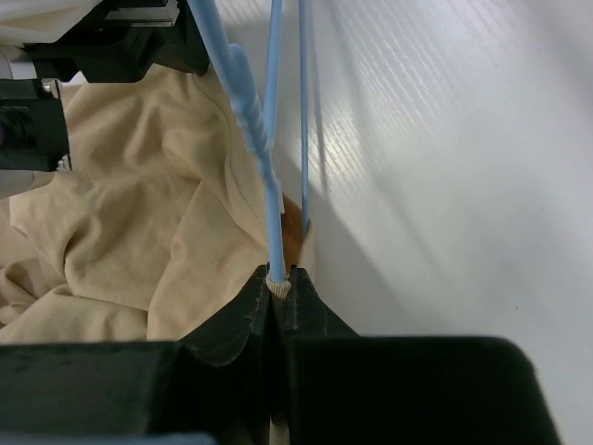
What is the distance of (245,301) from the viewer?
0.11 meters

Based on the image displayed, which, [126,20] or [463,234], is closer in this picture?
[126,20]

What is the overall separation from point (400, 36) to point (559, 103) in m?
0.09

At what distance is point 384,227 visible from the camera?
0.24m

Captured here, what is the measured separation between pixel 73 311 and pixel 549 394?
0.936 feet

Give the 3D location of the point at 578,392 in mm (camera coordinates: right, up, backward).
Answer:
(161, -97, -218)

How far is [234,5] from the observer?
246 millimetres

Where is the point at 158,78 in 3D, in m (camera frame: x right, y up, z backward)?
(-0.090, 0.094, -0.256)

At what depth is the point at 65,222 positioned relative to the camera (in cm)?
21.8

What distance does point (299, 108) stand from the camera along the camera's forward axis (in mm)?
243

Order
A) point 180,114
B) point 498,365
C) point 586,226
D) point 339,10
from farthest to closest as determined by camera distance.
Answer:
1. point 180,114
2. point 339,10
3. point 586,226
4. point 498,365

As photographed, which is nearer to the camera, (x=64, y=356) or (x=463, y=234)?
(x=64, y=356)

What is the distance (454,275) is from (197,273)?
0.15m

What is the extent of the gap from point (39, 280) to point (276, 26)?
23.2 cm

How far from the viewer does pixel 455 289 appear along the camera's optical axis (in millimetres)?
229

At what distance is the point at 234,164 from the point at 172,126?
0.05 meters

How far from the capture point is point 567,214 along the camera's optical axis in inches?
8.30

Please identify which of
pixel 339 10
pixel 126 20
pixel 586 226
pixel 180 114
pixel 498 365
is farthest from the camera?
pixel 180 114

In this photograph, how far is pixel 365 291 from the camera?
243 millimetres

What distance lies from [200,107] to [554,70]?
0.20m

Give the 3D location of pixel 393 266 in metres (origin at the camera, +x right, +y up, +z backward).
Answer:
(0.059, -0.027, -0.237)

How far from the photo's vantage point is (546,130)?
21.0cm

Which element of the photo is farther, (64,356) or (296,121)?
(296,121)
